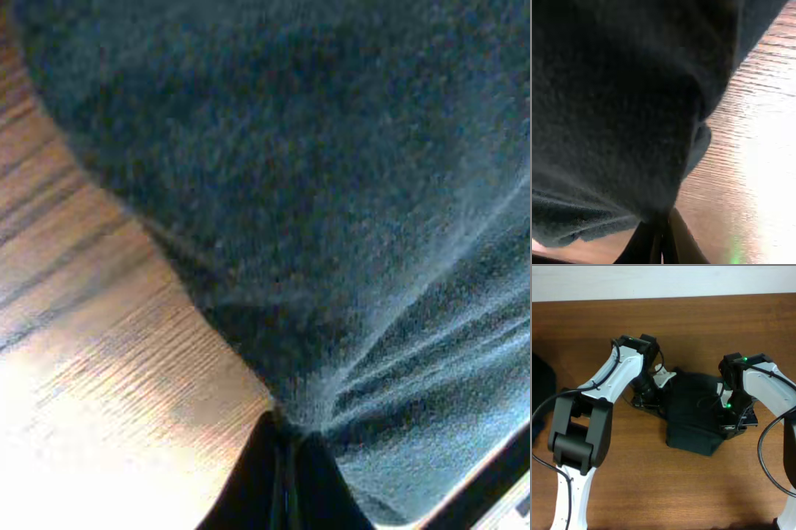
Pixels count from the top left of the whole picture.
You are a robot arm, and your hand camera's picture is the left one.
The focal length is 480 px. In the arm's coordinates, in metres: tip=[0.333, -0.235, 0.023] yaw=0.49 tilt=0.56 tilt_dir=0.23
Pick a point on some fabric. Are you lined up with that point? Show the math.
Fabric: at (408, 192)
Where the gripper would land: (213, 331)
Offset right in the picture ≈ 0.032 m
Offset up in the picture ≈ 0.043 m
Picture right, in the arm's axes = (cos(yaw), sin(yaw)) = (cos(0.49), sin(0.49)) = (0.882, 0.471)
Picture up, in the arm's axes = (-sin(yaw), cos(yaw)) = (-0.471, 0.882)
Move = offset right × picture right + offset up × picture up = 0.032 × (0.882, 0.471) + 0.043 × (-0.471, 0.882) = (0.008, 0.053) m
Target = tip + move = (0.333, -0.235) + (0.008, 0.053) = (0.341, -0.182) m
Distance to move = √(0.008² + 0.053²) = 0.054 m
Lined up (within 0.02 m)? 0.054 ≥ 0.02, so no
